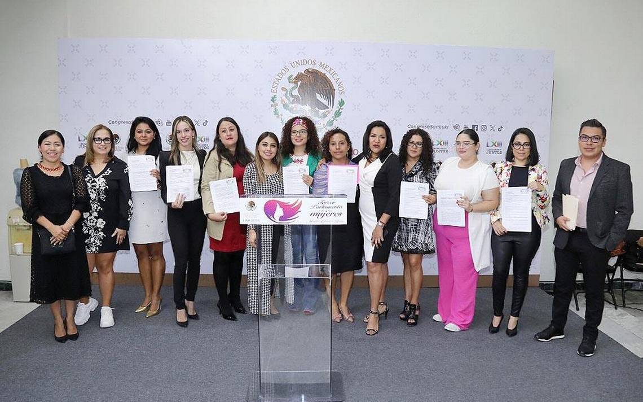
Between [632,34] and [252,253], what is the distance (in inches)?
192

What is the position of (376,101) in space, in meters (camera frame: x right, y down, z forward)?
(0.57, -1.03, 5.24)

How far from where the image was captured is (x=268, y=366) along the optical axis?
3107 mm

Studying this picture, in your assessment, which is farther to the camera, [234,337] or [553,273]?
[553,273]

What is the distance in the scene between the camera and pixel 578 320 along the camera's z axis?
4621 mm

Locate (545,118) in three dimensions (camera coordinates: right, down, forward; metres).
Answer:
(2.35, -0.86, 5.32)

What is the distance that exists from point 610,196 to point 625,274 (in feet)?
9.37

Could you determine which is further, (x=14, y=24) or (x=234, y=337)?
(x=14, y=24)

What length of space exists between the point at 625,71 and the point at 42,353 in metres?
6.35

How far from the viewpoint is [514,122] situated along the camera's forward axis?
533 cm

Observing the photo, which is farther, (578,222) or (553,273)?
(553,273)

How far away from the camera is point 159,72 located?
515cm

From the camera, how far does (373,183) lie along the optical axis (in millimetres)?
4090

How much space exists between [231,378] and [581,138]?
303 cm

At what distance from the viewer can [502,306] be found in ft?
14.0

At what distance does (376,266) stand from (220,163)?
1.55 metres

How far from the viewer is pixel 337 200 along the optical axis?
293 centimetres

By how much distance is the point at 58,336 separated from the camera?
3936mm

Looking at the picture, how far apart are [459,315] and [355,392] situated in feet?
4.77

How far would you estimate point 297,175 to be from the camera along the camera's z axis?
401 centimetres

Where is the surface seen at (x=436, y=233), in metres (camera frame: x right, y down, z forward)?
(1.00, 0.28, 4.41)
